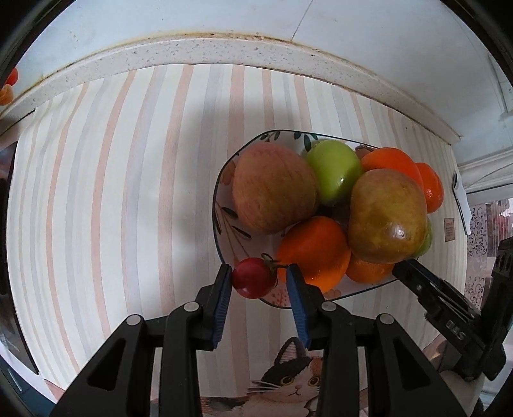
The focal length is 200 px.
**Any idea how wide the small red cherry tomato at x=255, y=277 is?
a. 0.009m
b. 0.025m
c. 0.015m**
b. 0.025m

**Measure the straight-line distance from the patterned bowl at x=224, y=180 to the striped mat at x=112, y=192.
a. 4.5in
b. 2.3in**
a. 4.5in

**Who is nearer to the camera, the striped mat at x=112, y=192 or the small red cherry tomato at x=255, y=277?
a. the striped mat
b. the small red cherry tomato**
b. the small red cherry tomato

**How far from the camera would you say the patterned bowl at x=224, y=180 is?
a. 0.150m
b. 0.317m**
a. 0.150m

